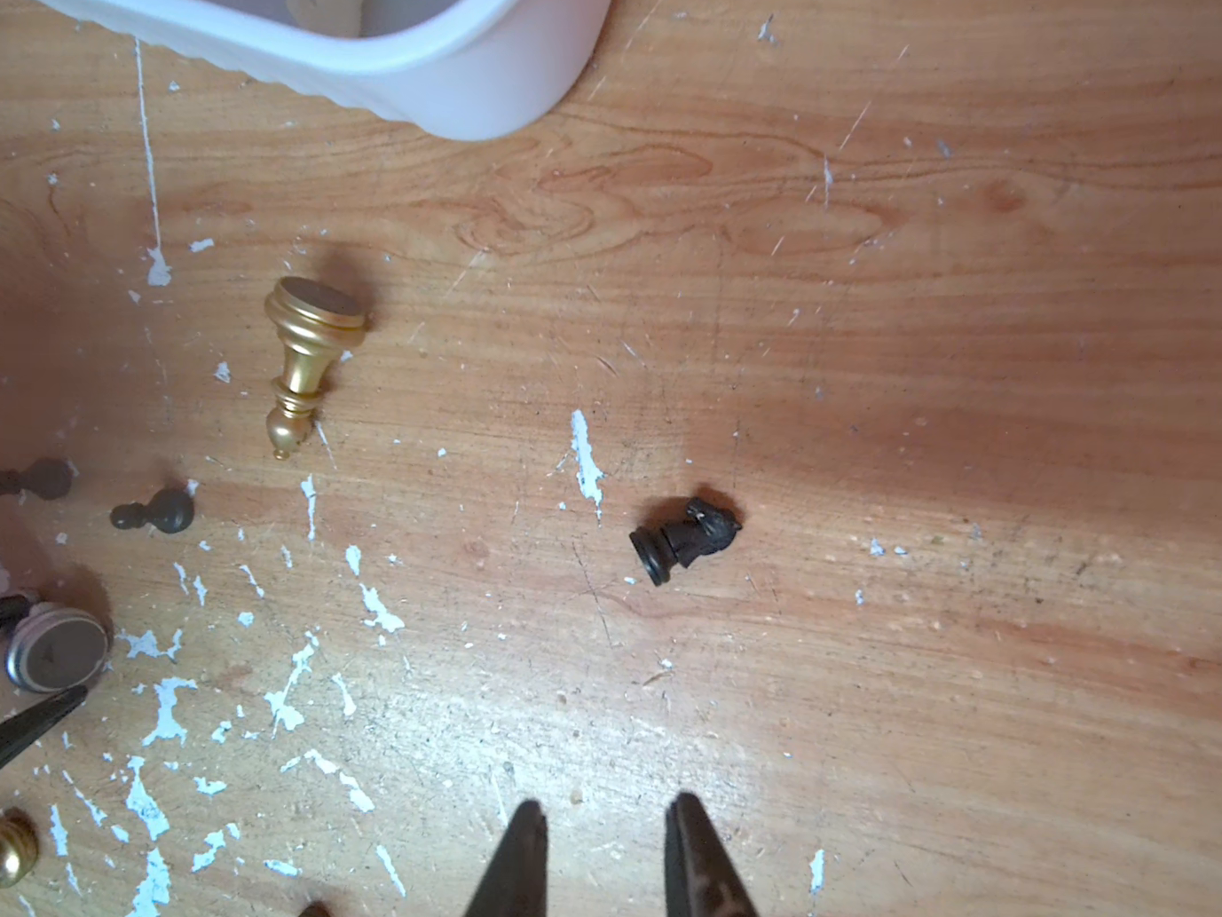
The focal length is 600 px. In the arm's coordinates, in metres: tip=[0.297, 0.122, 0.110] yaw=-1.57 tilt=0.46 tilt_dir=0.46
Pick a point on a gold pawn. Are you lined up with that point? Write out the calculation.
Gold pawn: pixel (318, 316)
Where the gripper would land: (679, 644)
Gap right in the image ≈ -0.108 m
Gap up in the image ≈ 0.094 m
Image right, in the arm's axes = (cos(yaw), sin(yaw)) = (cos(-1.57), sin(-1.57)) = (0.001, -1.000)
Image up, in the arm's axes = (-sin(yaw), cos(yaw)) = (1.000, 0.001)
Move = gap right * image right + gap up * image up = -0.108 * (0.001, -1.000) + 0.094 * (1.000, 0.001) = (0.094, 0.108) m
Goal = tip + move = (0.297, 0.122) + (0.094, 0.108) = (0.391, 0.230) m
Length of the move = sqrt(0.094^2 + 0.108^2) = 0.143 m
Lined up (within 0.02 m)? 0.143 >= 0.02, so no
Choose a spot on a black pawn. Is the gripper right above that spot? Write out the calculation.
Black pawn: pixel (169, 509)
Where the gripper would land: (679, 644)
Gap right in the image ≈ -0.187 m
Gap up in the image ≈ 0.036 m
Image right, in the arm's axes = (cos(yaw), sin(yaw)) = (cos(-1.57), sin(-1.57)) = (0.001, -1.000)
Image up, in the arm's axes = (-sin(yaw), cos(yaw)) = (1.000, 0.001)
Move = gap right * image right + gap up * image up = -0.187 * (0.001, -1.000) + 0.036 * (1.000, 0.001) = (0.036, 0.187) m
Goal = tip + move = (0.297, 0.122) + (0.036, 0.187) = (0.333, 0.309) m
Length of the move = sqrt(0.036^2 + 0.187^2) = 0.190 m
Lined up (within 0.02 m)? 0.190 >= 0.02, so no
